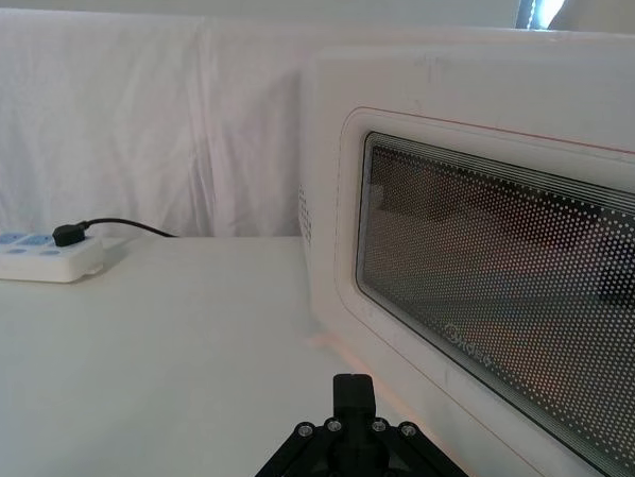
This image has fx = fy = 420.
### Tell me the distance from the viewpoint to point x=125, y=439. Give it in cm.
About 28.3 cm from the camera.

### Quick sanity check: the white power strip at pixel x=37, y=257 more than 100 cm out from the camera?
no

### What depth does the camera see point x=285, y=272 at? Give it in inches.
It's about 20.4 in away.

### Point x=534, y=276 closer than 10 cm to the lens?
no

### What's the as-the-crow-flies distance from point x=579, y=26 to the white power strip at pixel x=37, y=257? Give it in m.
Roughly 1.026 m.

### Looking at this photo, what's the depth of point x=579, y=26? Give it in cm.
Maybe 83.5 cm.

